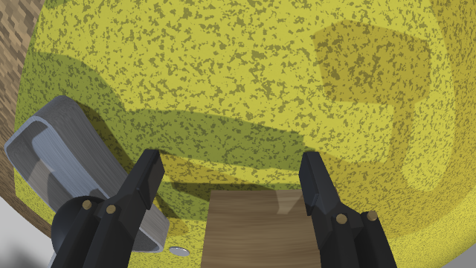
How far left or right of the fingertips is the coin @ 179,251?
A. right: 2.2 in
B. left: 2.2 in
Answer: B
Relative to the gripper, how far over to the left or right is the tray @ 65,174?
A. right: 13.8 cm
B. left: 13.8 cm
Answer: B
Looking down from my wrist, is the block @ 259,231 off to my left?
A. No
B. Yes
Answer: A
